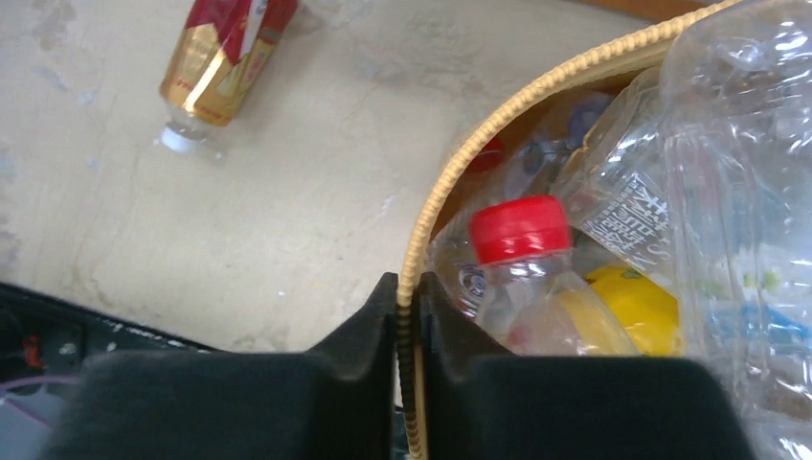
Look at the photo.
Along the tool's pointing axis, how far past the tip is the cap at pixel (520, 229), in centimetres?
Something like 0.7 centimetres.
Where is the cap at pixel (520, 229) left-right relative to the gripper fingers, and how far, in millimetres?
Close to 37 millimetres to the right.
